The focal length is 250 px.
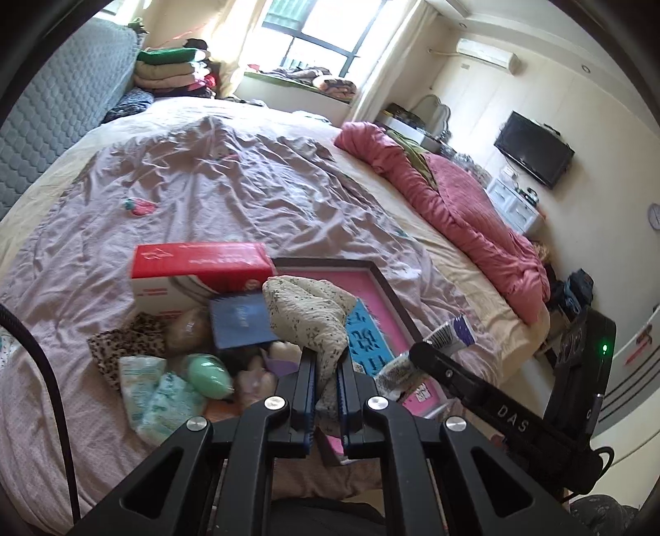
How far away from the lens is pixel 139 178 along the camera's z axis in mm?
406

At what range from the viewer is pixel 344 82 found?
226.5cm

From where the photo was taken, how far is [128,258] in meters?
0.302

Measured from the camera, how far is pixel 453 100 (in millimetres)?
2158

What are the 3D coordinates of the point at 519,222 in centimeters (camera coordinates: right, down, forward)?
(158.3, -54.4, 160.3)

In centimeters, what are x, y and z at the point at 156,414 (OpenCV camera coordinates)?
(-15.2, 11.2, 16.7)

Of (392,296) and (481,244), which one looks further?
(481,244)

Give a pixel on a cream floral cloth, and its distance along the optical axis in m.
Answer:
(307, 313), 0.121 m

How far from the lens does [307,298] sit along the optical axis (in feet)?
0.449

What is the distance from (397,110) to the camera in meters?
2.623

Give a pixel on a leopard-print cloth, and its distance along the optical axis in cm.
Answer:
(120, 342), 20.7 cm

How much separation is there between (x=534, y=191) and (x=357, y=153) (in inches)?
72.47

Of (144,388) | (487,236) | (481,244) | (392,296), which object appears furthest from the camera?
(487,236)

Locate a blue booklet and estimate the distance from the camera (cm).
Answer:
(241,322), 26.0 cm

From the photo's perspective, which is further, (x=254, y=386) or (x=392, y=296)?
(x=392, y=296)

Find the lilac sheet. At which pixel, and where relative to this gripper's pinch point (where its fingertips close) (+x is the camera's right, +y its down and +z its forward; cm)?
[206,177], offset (-28.1, -29.3, 37.2)

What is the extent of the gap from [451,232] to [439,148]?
87.56 inches

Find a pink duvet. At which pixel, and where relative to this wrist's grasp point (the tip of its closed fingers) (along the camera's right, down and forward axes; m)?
[462, 206], offset (0.538, -0.361, 0.739)

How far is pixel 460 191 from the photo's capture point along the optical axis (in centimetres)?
95.4

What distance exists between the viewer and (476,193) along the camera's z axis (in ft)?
3.263

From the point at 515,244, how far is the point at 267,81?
276.5cm

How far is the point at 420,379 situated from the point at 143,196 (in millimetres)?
570
